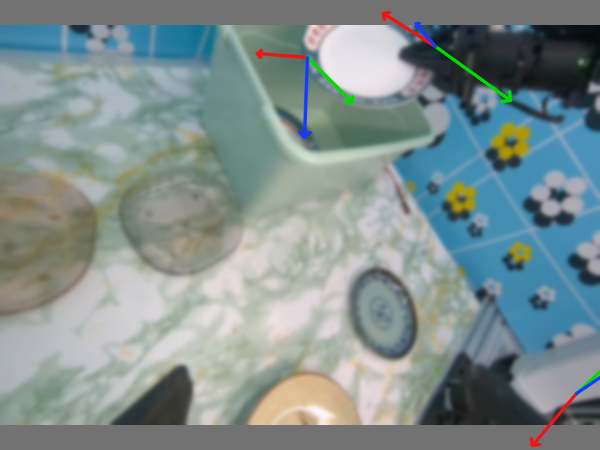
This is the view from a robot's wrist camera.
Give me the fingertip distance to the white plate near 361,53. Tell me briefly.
The white plate near 361,53 is located 396 millimetres from the end effector's fingertips.
